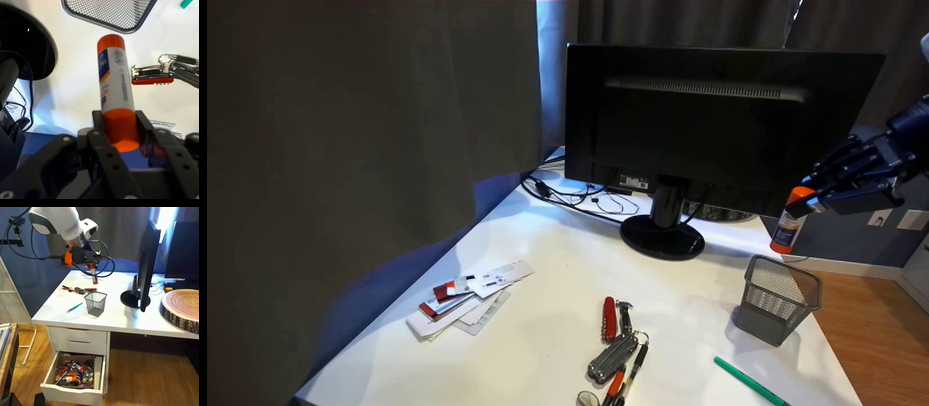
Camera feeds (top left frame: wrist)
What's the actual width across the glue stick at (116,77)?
about 2.6 cm
